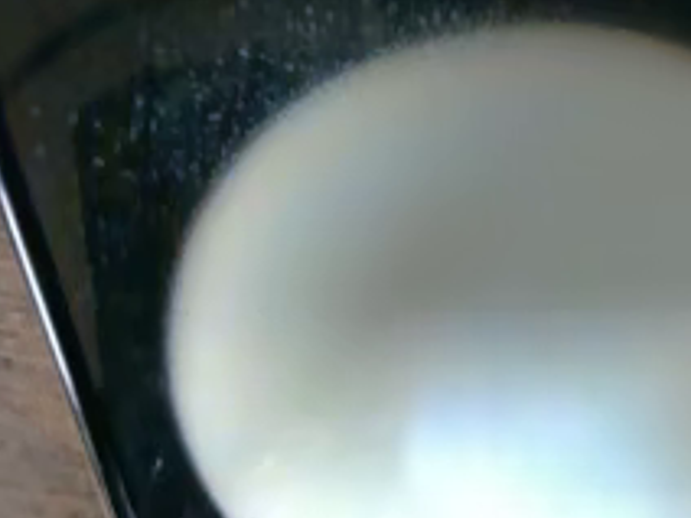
From the lens, the surface at (663, 307) is about 7 centimetres away.
The distance between the lens and the surface at (47, 135) is 8 centimetres.
The actual distance between the surface at (467, 265) and the surface at (47, 8) is close to 3 centimetres.
Of the pair the surface at (40, 441) and the surface at (73, 187), the one farther out is the surface at (40, 441).
The distance from the camera to the surface at (47, 8) is 7 centimetres.
The camera is separated from the surface at (53, 57) by 7 centimetres.
The camera is separated from the surface at (467, 265) by 7 centimetres.
